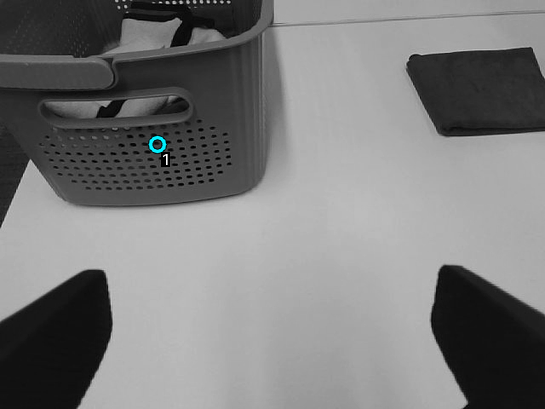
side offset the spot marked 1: Left: 0.094 metres
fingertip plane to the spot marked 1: 0.254 metres
